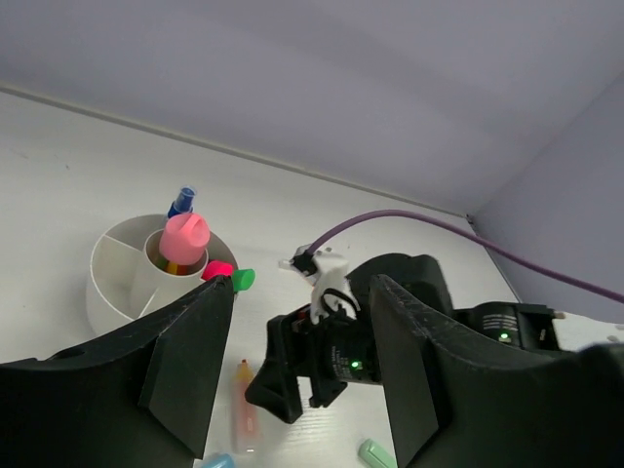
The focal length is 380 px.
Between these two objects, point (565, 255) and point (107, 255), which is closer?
point (107, 255)

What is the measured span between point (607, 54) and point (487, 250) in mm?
484

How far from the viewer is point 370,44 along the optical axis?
2.216 feet

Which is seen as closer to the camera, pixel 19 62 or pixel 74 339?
pixel 74 339

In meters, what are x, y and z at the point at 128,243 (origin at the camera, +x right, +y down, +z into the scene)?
(-0.206, 0.004, 0.420)

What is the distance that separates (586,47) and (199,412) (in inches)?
38.57

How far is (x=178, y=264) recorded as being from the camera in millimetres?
357

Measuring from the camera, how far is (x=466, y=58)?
2.396 ft

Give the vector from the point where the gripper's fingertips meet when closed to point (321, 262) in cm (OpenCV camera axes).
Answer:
(1.2, 0.6, 21.2)

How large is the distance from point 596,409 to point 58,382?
62 mm

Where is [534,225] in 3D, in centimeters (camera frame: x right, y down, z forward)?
(54.4, -3.4, 93.6)

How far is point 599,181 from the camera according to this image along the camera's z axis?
82.4 centimetres

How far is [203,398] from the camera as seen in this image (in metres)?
0.111

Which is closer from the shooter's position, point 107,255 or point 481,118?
point 107,255

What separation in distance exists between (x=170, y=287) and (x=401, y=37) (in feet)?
1.941

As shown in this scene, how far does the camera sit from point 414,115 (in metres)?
0.806

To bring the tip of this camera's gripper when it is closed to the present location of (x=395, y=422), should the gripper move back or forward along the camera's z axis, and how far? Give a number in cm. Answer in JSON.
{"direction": "back", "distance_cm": 4.8}

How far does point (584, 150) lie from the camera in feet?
2.822

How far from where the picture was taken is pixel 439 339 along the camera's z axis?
81 mm

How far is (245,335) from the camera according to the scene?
0.481 metres

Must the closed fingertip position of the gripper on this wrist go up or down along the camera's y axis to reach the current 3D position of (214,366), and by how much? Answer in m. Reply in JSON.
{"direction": "down", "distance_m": 0.025}

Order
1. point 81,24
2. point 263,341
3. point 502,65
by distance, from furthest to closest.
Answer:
point 502,65 → point 81,24 → point 263,341

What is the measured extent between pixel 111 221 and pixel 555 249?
91.4cm

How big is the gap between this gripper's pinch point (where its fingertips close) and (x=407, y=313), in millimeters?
59

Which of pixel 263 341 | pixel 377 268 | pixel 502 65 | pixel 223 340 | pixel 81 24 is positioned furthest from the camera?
pixel 502 65

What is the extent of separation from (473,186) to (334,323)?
2.614 ft

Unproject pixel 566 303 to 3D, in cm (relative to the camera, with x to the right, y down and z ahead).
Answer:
(55.9, 14.2, 83.7)
